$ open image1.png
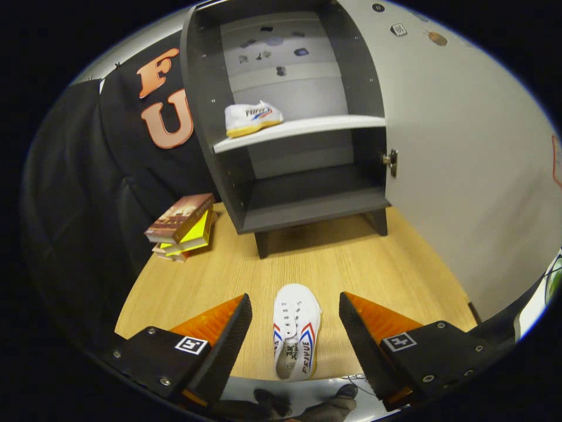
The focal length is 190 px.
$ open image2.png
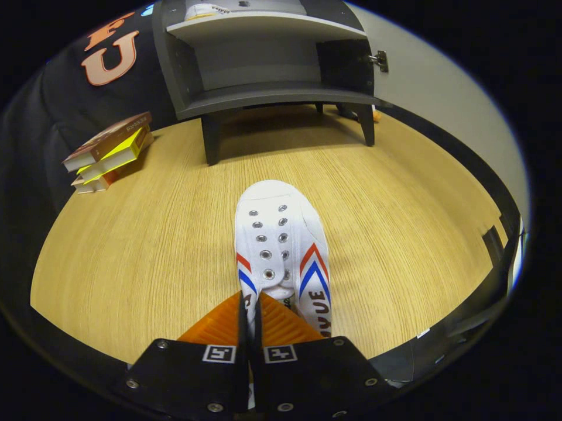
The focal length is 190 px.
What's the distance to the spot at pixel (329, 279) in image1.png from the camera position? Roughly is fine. 38 centimeters
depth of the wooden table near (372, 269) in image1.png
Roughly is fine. 37 centimeters
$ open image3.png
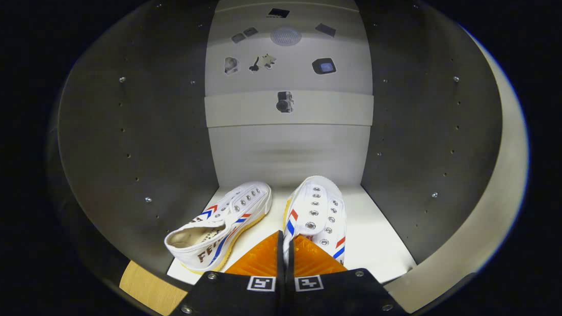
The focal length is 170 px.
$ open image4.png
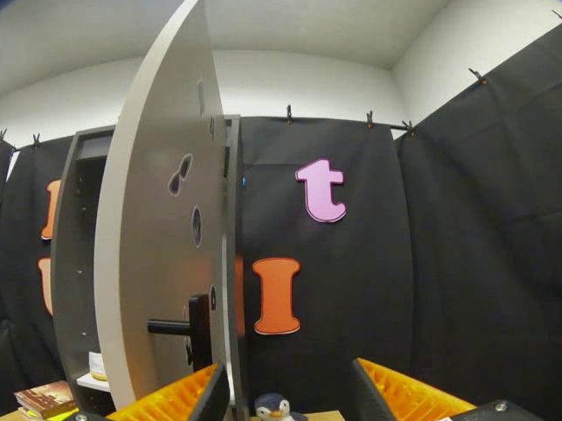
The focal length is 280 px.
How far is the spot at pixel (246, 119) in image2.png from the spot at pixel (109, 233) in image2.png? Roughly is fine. 48 centimeters
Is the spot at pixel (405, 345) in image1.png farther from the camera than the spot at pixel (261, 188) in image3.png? no
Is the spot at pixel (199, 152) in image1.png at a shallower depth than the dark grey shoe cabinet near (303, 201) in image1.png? no
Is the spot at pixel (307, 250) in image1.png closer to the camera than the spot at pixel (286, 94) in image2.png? no
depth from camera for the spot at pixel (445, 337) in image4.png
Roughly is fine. 83 centimeters
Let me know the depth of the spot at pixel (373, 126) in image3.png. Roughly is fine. 30 centimeters
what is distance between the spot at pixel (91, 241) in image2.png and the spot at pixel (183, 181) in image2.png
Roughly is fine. 21 centimeters
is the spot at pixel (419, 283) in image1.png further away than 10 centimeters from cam yes
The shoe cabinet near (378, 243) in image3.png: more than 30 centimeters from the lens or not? no
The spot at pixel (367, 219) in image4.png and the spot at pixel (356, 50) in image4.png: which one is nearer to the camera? the spot at pixel (367, 219) in image4.png
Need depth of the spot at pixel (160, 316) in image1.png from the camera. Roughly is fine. 34 centimeters
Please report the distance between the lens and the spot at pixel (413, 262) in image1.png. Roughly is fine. 35 centimeters
